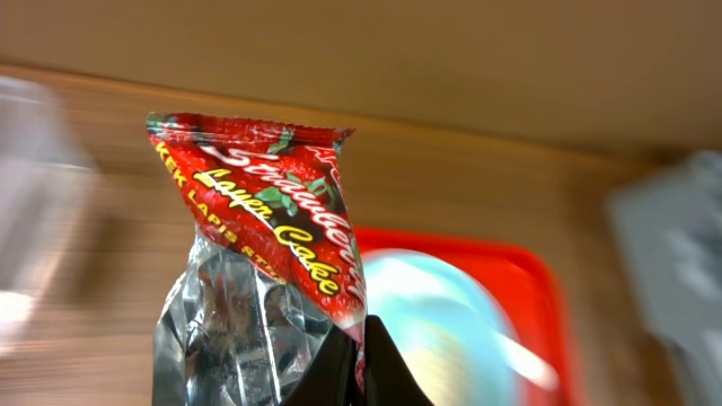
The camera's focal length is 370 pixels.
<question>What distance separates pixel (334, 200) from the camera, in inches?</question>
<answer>4.2 in</answer>
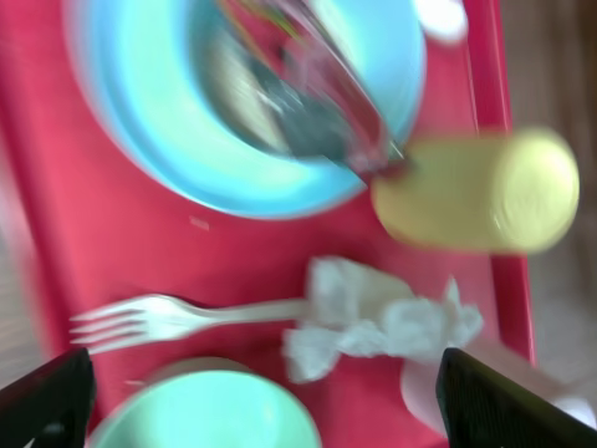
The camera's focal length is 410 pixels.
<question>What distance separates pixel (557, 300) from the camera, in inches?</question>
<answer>12.9 in</answer>
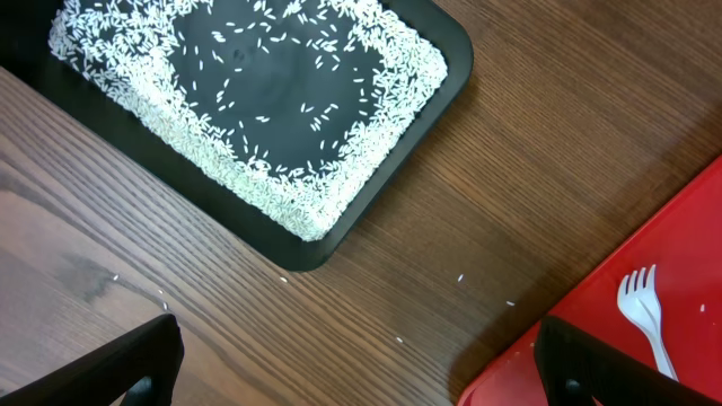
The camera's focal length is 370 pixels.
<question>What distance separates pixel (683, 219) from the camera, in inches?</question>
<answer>9.9 in</answer>
